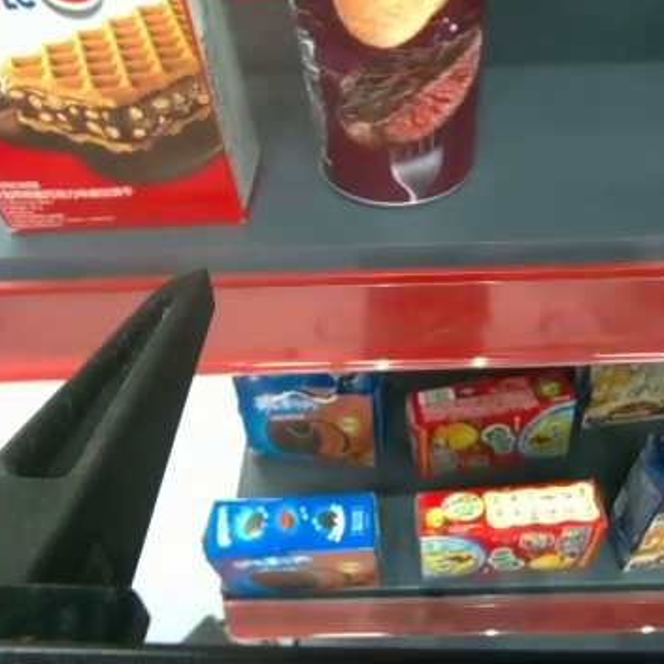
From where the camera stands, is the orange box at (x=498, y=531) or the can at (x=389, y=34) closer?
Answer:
the can
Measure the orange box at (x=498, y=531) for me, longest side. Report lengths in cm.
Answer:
14cm
